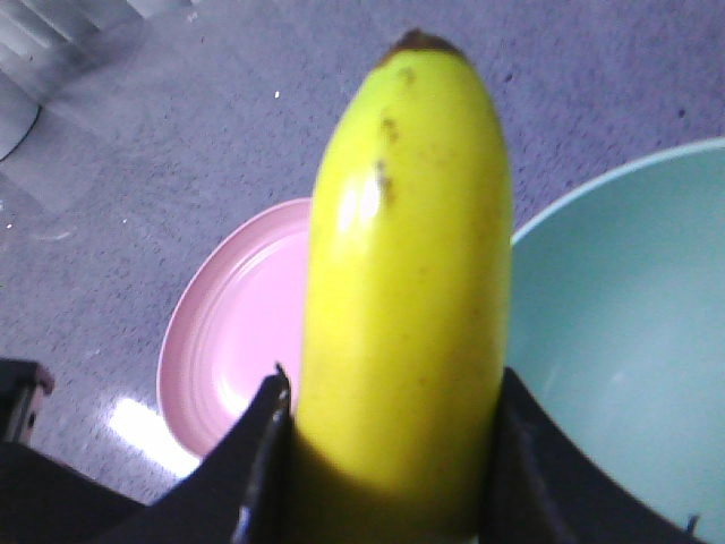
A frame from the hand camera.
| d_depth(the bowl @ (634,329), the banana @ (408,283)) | 17cm |
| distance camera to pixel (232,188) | 56cm |
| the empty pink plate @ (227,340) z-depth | 44cm |
